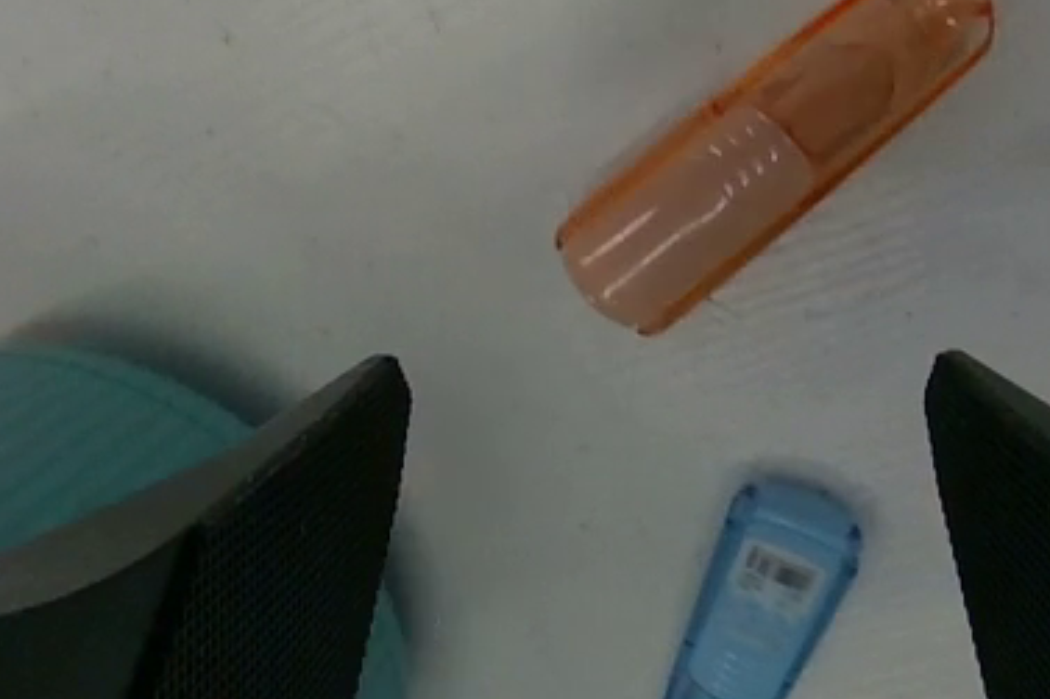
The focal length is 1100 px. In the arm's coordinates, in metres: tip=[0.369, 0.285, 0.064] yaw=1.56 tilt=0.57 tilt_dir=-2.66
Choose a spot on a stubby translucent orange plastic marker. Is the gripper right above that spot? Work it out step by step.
Stubby translucent orange plastic marker: at (703, 199)
Going straight down, the gripper lands at: (739, 253)
Gap right in the picture ~ -0.006 m
Gap up in the picture ~ 0.009 m
Picture right, in the arm's axes = (cos(yaw), sin(yaw)) = (cos(1.56), sin(1.56)) = (0.011, 1.000)
Picture up, in the arm's axes = (-sin(yaw), cos(yaw)) = (-1.000, 0.011)
Move = gap right * picture right + gap up * picture up = -0.006 * (0.011, 1.000) + 0.009 * (-1.000, 0.011) = (-0.009, -0.006) m
Goal = tip + move = (0.369, 0.285) + (-0.009, -0.006) = (0.360, 0.279) m
Length of the move = sqrt((-0.009)**2 + (-0.006)**2) = 0.011 m
Lined up (within 0.02 m)? 0.011 < 0.02, so yes
